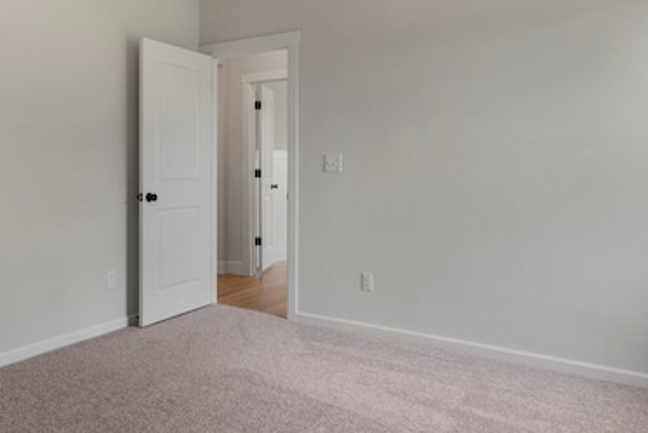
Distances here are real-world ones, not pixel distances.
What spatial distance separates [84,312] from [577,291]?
2842 mm

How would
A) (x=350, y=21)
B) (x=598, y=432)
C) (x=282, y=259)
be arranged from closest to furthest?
(x=598, y=432) < (x=350, y=21) < (x=282, y=259)

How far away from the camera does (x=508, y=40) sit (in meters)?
3.31

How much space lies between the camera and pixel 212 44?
4380mm

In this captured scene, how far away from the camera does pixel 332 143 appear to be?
3.89 metres

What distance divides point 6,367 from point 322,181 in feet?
7.05

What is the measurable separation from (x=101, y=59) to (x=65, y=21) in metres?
0.33

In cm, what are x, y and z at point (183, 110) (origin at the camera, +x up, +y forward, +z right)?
(76, 413, -101)

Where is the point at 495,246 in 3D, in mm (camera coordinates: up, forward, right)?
(-156, 3433, 952)

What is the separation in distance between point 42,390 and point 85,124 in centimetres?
158

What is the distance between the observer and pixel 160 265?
3999mm

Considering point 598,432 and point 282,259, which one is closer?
point 598,432

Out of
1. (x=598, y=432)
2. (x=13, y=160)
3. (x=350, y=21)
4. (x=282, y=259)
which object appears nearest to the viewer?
(x=598, y=432)

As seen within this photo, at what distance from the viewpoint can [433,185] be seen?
3581mm

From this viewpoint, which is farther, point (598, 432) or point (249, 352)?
point (249, 352)

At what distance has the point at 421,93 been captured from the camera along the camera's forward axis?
358cm

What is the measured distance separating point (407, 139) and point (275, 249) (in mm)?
2926

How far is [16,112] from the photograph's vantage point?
3148 mm

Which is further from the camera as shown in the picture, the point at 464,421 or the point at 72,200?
the point at 72,200

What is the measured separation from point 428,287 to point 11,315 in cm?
239

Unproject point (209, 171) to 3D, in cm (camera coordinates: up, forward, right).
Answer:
(34, 443, -87)

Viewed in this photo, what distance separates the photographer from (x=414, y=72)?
359 centimetres

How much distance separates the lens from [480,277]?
349cm
